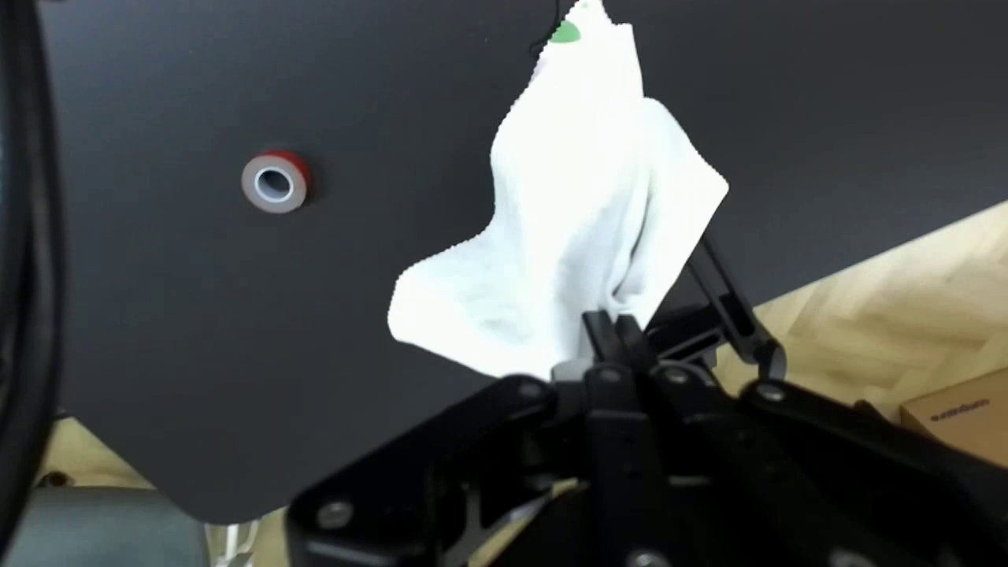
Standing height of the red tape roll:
26 mm
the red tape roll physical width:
56 mm
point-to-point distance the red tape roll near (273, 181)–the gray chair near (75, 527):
1081 mm
